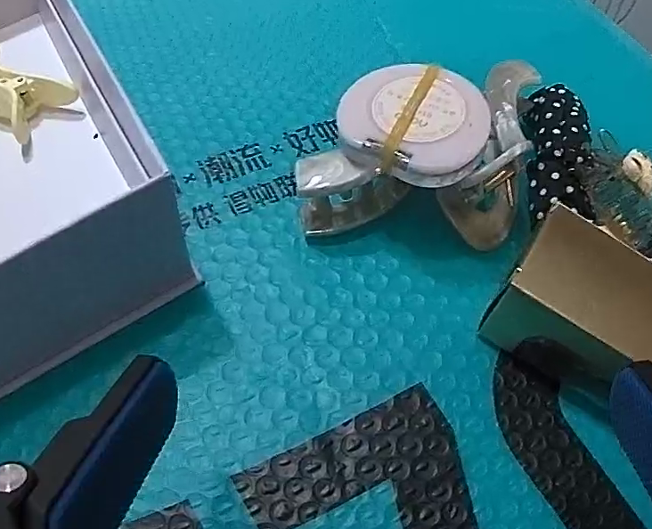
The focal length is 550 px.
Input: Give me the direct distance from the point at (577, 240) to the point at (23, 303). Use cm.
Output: 17.6 centimeters
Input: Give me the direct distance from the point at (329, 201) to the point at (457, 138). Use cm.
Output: 5.3 centimeters
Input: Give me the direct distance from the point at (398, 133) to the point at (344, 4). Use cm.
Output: 15.7 centimeters
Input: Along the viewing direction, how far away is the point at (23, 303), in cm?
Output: 14.2 centimeters
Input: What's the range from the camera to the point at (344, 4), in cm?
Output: 29.6 centimeters
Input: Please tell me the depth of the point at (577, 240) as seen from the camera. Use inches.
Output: 6.7 inches
